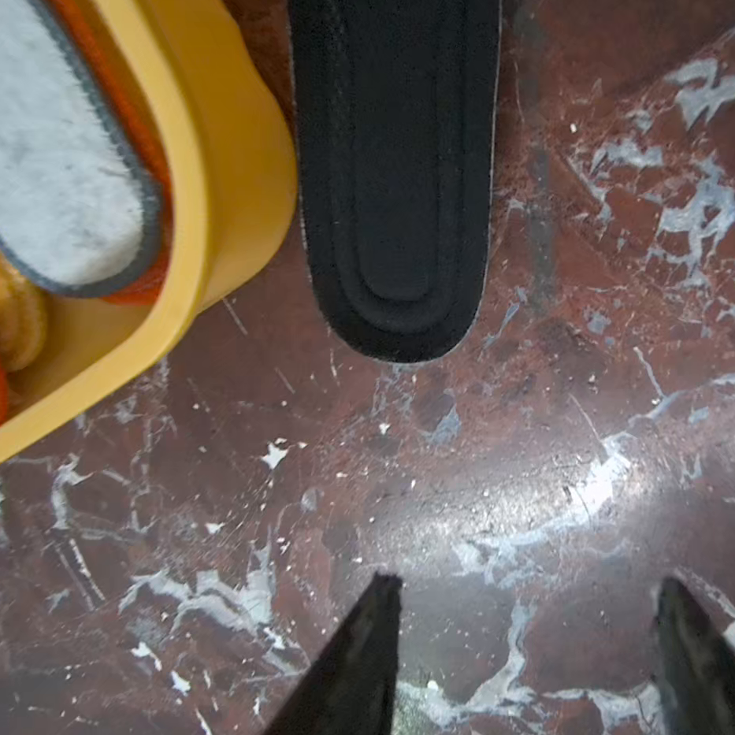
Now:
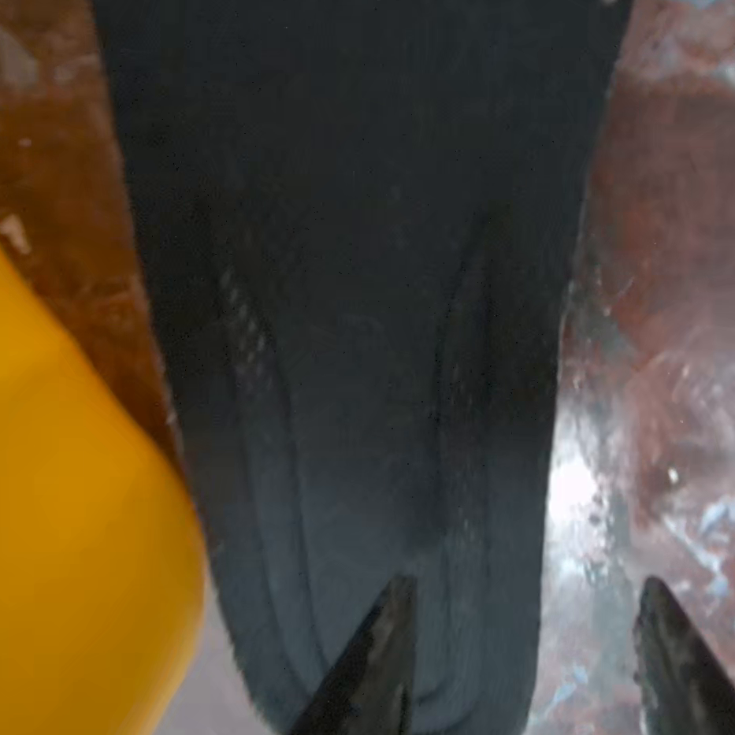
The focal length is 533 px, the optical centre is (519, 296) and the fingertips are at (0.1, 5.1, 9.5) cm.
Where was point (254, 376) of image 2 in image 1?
[337, 50]
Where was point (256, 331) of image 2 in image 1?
[339, 21]
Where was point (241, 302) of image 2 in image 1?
[333, 3]
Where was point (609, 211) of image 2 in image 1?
out of view
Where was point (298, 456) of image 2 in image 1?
[355, 106]
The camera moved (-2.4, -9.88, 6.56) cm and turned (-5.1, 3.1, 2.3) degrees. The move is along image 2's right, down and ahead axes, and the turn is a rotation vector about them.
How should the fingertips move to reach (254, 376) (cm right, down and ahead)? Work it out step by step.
In image 1: (337, 50)
Lens distortion: small, but non-square pixels can throw off triangulation
Depth by eye ≈ 9.6 cm
Right of the camera = (x - centre x) × depth / focal length = (254 - 519) × 9.6 / 533 = -4.8 cm
Down from the camera = (y - centre y) × depth / focal length = (376 - 296) × 9.6 / 533 = 1.4 cm
Offset = (right, down, depth) - fingertips = (-4.8, 1.4, 9.6) - (0.1, 5.1, 9.5) = (-4.9, -3.7, 0.1) cm
Would the fingertips close on that exact spot? no
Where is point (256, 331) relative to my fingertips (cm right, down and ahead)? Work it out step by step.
In image 1: (339, 21)
Lens distortion: small, but non-square pixels can throw off triangulation
Depth by eye ≈ 9.3 cm
Right of the camera = (x - centre x) × depth / focal length = (256 - 519) × 9.3 / 533 = -4.6 cm
Down from the camera = (y - centre y) × depth / focal length = (331 - 296) × 9.3 / 533 = 0.6 cm
Offset = (right, down, depth) - fingertips = (-4.6, 0.6, 9.3) - (0.1, 5.1, 9.5) = (-4.7, -4.5, -0.2) cm
Would the fingertips close on that exact spot? no
